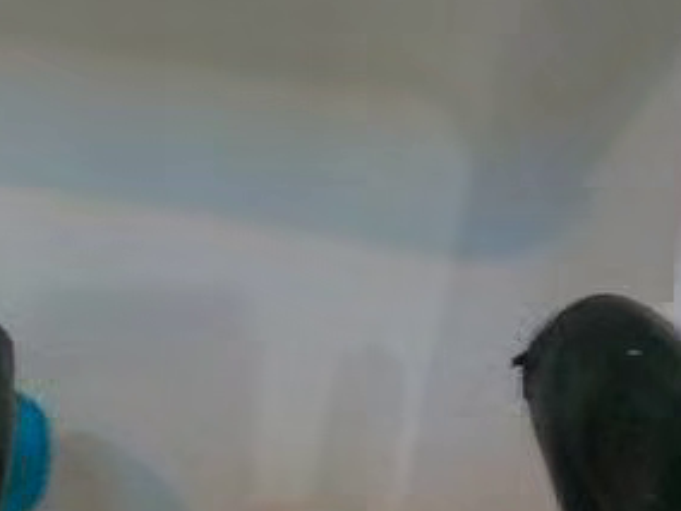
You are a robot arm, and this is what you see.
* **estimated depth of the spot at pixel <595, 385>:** 3.5in
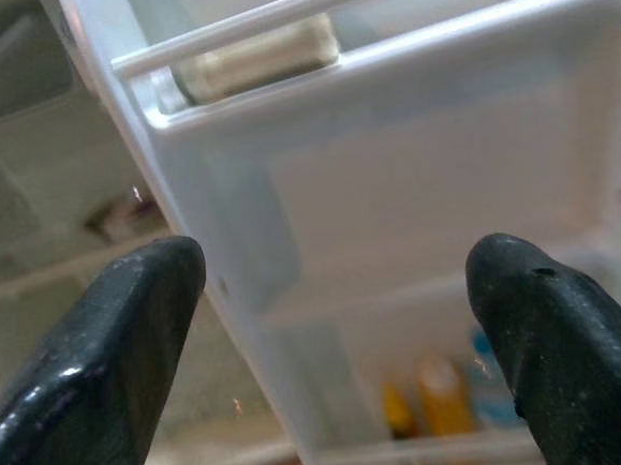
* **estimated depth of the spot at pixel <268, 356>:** 17.8in
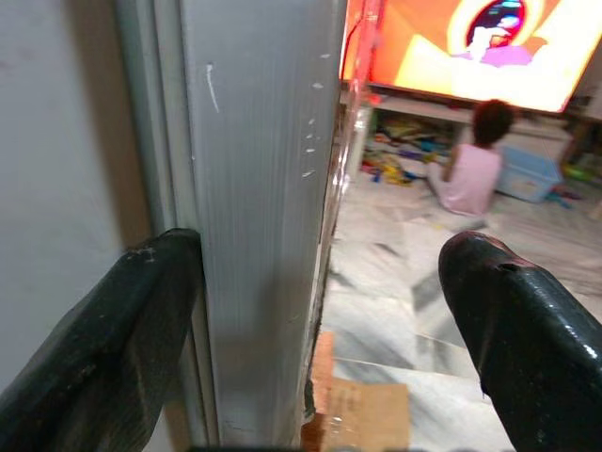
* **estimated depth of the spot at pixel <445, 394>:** 38.5in
